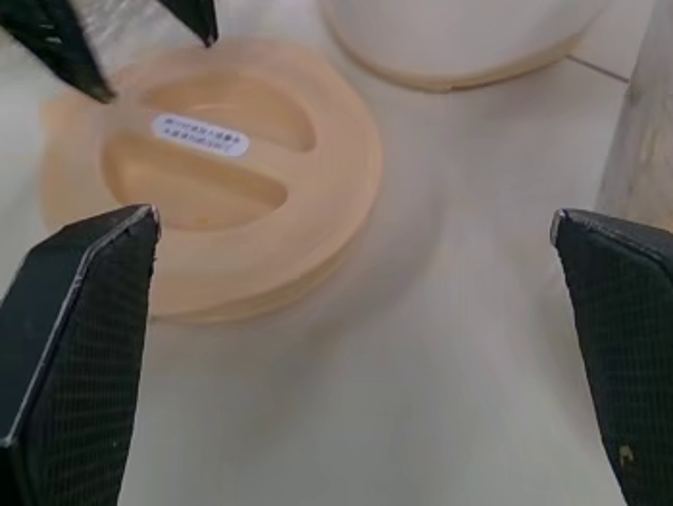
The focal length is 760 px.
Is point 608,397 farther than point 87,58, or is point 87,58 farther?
point 87,58

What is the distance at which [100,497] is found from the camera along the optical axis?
0.08m

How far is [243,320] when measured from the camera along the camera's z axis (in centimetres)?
26.4

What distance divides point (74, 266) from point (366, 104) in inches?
10.34

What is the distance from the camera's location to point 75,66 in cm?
22.5

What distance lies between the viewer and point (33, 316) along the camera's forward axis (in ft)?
0.22

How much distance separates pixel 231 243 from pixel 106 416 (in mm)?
189

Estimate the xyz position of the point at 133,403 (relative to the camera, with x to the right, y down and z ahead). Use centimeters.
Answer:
(-2.3, 1.7, 8.7)

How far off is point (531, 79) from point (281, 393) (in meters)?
0.18

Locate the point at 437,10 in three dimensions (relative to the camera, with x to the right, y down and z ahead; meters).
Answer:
(0.040, -0.095, 0.293)

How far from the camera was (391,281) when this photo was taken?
0.28 meters

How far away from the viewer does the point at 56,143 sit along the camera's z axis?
288 millimetres

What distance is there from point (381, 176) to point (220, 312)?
80mm

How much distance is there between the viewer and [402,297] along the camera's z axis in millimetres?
271

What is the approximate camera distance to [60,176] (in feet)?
0.91

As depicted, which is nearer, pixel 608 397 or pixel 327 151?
pixel 608 397

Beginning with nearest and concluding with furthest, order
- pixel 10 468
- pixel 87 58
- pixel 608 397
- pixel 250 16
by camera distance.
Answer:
pixel 10 468, pixel 608 397, pixel 87 58, pixel 250 16

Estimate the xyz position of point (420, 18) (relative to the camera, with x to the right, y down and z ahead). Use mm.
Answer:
(33, -94, 297)

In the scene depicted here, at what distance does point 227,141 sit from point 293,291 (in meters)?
0.06

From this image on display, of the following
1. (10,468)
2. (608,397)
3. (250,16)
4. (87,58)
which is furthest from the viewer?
(250,16)

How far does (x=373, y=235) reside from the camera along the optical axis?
28.7cm

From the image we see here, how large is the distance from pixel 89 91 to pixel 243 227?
0.07 metres
